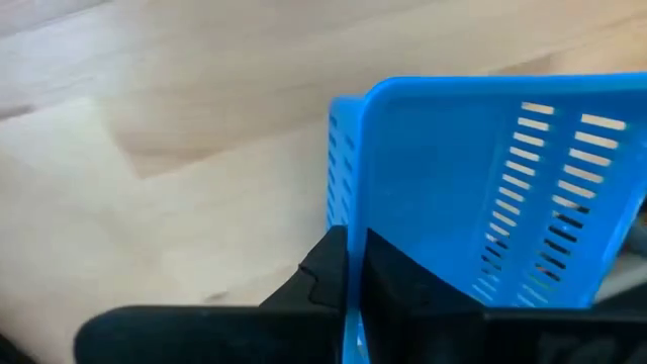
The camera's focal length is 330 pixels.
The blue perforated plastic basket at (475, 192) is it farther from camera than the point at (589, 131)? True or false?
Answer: true
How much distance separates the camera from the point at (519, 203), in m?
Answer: about 0.175 m
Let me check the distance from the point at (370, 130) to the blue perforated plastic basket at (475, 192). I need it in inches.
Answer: about 5.3 in
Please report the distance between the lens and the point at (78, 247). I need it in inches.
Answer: about 7.3 in
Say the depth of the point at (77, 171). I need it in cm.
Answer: about 16.7 cm
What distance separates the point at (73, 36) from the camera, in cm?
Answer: about 14.1 cm
